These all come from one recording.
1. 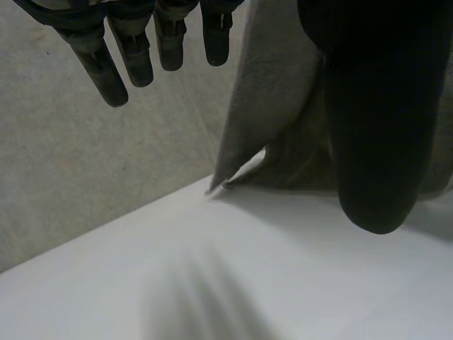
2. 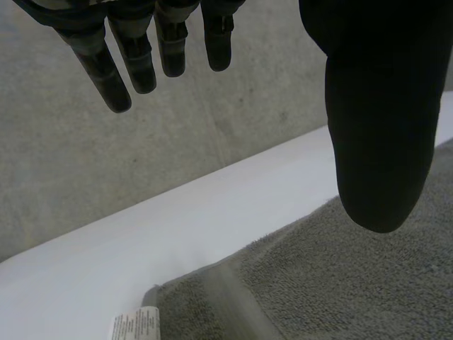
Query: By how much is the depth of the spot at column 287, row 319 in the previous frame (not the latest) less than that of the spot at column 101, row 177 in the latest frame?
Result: 16.4 in.
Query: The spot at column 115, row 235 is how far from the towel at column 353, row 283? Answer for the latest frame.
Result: Around 16.4 in.
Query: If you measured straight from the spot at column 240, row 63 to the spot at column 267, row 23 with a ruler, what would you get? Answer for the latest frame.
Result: Around 5.2 in.
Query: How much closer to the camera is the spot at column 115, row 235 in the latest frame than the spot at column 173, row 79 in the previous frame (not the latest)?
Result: 5.4 in.
